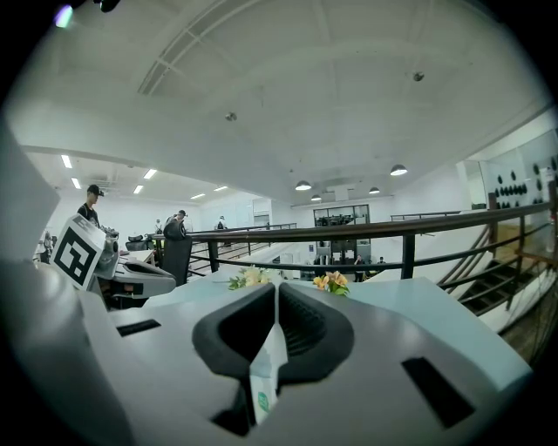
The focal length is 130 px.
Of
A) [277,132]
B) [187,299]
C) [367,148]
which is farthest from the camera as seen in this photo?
[367,148]

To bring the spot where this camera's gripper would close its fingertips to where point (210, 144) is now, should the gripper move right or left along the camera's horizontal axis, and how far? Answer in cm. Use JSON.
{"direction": "left", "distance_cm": 156.2}

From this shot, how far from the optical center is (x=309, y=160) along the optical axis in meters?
4.346

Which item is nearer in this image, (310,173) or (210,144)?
(210,144)

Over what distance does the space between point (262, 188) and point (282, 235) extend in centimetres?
419.5

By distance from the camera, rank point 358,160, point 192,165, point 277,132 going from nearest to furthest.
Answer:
point 192,165
point 277,132
point 358,160

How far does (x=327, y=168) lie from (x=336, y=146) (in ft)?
4.191

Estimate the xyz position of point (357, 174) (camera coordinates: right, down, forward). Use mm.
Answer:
(3386, -2026, 5200)

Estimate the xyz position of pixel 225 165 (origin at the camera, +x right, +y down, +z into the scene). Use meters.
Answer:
(-1.421, -1.398, 3.101)

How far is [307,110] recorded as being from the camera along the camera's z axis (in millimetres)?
2328

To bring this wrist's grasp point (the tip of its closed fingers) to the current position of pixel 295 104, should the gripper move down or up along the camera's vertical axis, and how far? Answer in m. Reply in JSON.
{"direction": "up", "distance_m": 2.432}

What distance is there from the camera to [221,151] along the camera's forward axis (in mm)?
2812

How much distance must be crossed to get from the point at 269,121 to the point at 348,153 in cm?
283.7

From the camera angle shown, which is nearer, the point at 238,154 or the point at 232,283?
the point at 232,283

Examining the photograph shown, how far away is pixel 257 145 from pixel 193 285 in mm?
3737

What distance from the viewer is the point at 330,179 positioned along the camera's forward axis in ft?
18.827

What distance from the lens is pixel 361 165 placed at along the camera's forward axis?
14.835ft

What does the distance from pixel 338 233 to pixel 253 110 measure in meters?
2.928

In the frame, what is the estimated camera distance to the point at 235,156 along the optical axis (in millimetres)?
3237

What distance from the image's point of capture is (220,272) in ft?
2.582

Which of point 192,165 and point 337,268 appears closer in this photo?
point 337,268

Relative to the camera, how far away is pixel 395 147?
10.343 ft

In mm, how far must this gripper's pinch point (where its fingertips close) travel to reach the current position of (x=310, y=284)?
549

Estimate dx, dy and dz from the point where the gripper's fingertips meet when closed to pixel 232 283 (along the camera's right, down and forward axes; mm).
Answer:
(-213, 235, 439)

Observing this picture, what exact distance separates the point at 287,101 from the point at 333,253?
6.954 metres

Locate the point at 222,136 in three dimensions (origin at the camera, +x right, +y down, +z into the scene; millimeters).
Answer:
(-1371, -1992, 2664)

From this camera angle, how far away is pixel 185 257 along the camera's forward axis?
0.923m
